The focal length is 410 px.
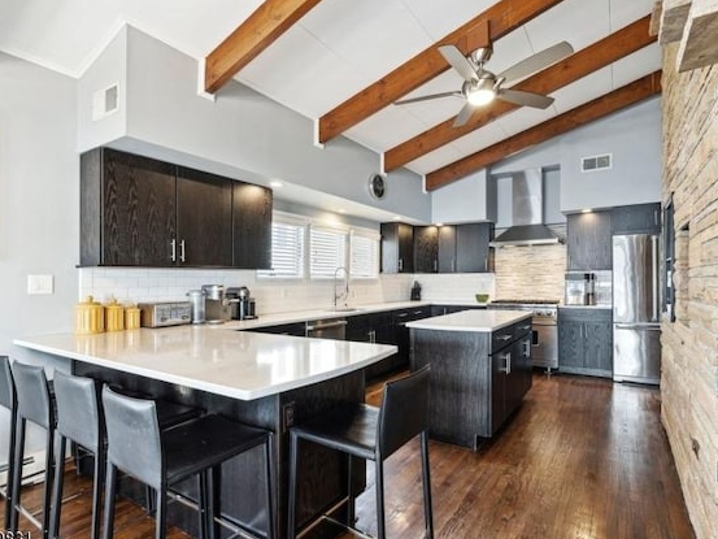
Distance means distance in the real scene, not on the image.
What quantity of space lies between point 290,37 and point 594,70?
116 inches

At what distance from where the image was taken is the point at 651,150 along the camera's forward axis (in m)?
4.93

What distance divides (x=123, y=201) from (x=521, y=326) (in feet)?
11.4

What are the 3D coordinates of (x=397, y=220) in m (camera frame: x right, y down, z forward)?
(0.59, -0.74, 6.18)

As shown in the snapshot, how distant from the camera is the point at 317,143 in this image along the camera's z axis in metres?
4.18

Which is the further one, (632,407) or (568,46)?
(632,407)

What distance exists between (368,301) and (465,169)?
2409 millimetres

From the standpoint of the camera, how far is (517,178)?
6.21m

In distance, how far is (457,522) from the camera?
2.17m

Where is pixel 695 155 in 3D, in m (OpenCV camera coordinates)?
(1.76, -0.60, 2.08)

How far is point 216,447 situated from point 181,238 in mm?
2061

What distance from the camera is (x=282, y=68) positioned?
131 inches

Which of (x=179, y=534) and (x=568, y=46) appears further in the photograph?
(x=568, y=46)

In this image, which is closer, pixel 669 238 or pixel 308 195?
pixel 669 238

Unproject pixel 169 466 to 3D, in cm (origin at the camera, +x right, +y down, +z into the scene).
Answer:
(-66, 69, 148)

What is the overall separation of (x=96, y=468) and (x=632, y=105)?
6.34 meters

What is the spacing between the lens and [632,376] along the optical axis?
4.89 m

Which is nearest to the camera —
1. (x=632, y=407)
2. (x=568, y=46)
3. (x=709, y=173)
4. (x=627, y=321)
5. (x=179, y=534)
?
(x=709, y=173)

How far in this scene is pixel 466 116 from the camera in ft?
11.6

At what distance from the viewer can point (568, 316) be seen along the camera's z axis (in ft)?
17.7

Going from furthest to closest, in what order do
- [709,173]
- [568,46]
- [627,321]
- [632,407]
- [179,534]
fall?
[627,321] → [632,407] → [568,46] → [179,534] → [709,173]

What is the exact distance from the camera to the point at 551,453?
2.98 metres

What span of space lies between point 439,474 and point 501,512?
1.77 ft
